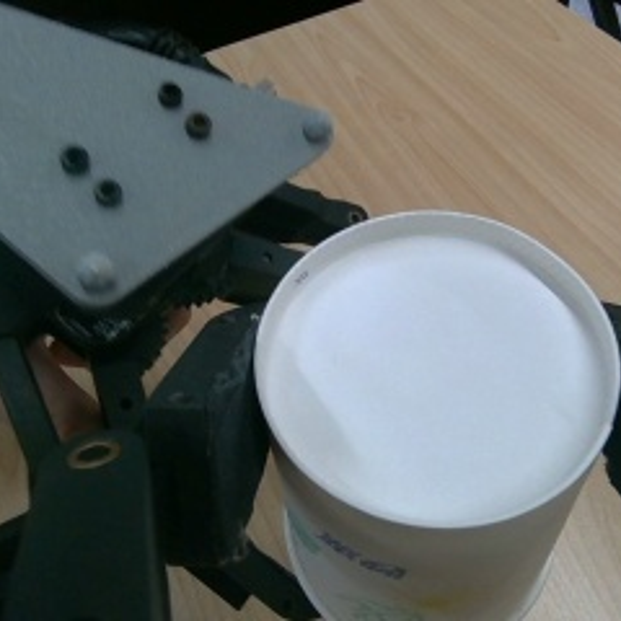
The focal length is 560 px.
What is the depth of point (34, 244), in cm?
9.7
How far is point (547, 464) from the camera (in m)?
0.073
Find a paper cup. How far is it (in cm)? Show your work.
Location: (438, 360)
Endpoints: (267, 416), (611, 416)
Apparent size = 611 − 267 = 344 px
Physical size ≈ 4.6 cm
Depth = focal length × physical size ÷ apparent size = 560 × 4.6 ÷ 344 = 7.5 cm
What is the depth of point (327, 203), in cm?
18.5
